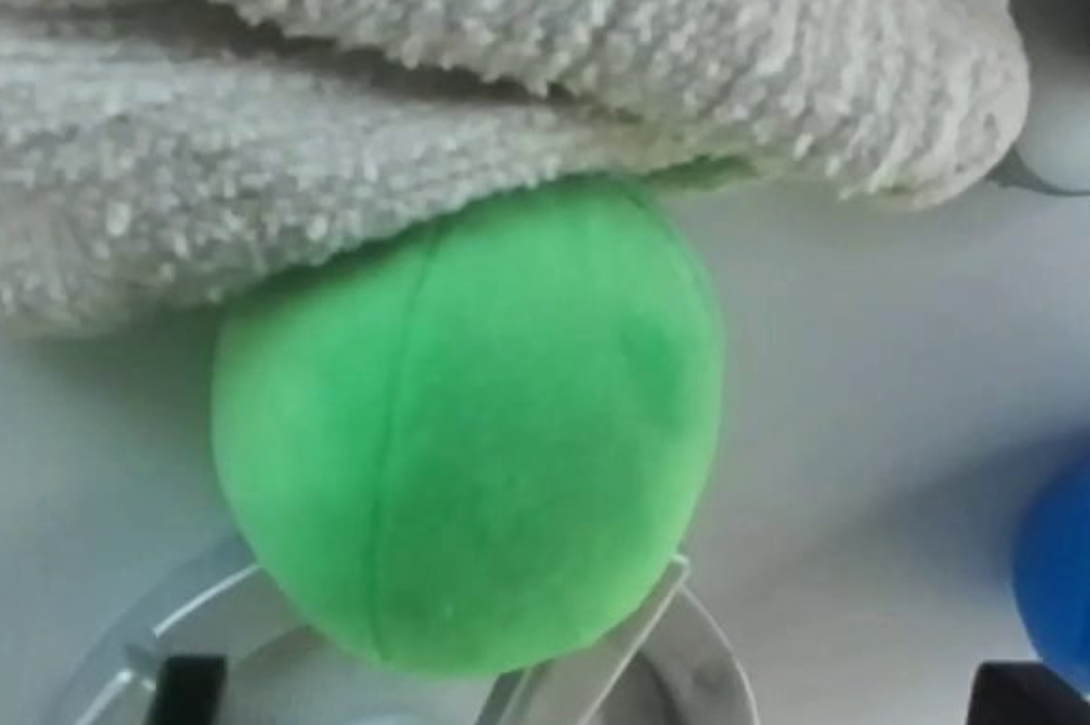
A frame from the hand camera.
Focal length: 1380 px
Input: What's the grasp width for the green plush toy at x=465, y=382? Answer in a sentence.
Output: I'd estimate 6.0cm.
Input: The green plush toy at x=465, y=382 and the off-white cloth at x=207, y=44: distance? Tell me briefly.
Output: Roughly 4.4cm in a straight line.
